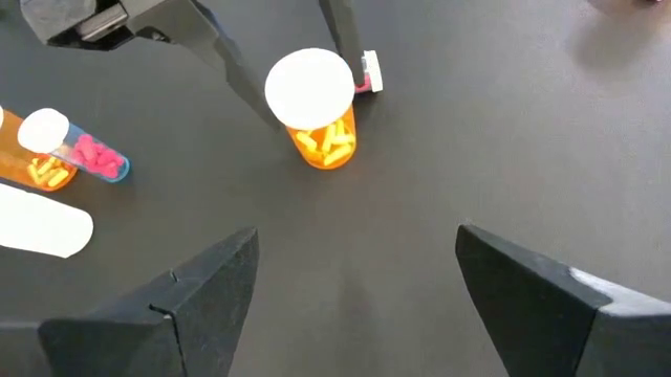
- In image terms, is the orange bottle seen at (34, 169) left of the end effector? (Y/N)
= Y
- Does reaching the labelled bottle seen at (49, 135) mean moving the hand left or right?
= left
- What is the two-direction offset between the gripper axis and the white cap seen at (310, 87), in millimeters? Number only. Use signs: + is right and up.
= [-22, 43]
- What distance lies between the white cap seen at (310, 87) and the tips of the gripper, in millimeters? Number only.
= 95
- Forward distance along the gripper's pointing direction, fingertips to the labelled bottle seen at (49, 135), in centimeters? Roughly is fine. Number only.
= 10
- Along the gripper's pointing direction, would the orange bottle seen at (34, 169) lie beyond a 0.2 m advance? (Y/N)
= N
